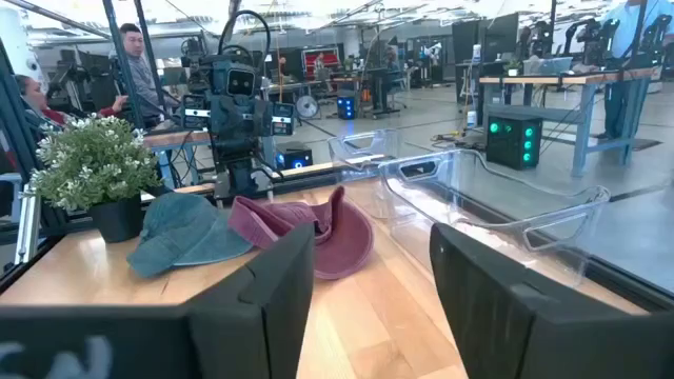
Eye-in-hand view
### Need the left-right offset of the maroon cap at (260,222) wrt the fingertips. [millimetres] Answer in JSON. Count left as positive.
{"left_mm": 113}

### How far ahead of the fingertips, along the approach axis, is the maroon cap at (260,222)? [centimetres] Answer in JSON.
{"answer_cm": 32.0}

